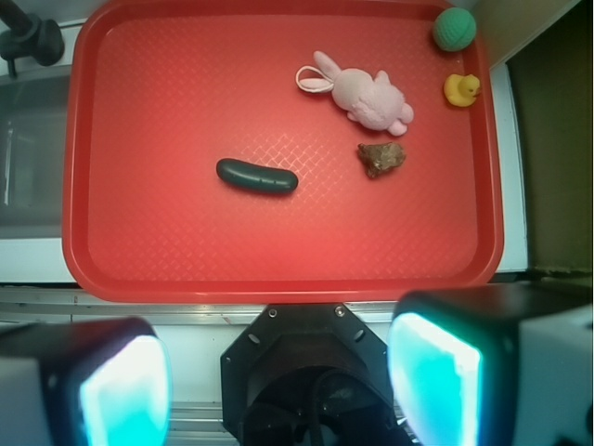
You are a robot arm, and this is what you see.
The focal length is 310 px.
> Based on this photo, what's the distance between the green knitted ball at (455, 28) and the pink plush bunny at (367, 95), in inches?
About 4.6 inches
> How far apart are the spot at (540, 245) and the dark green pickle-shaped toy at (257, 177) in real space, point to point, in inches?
About 11.5 inches
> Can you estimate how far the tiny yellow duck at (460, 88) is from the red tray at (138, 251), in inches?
About 13.5 inches
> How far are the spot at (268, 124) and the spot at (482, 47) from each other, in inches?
About 9.1 inches
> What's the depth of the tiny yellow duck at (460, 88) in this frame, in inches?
About 11.1 inches
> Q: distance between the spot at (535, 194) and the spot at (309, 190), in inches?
About 9.2 inches
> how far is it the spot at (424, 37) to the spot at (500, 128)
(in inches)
About 4.9 inches
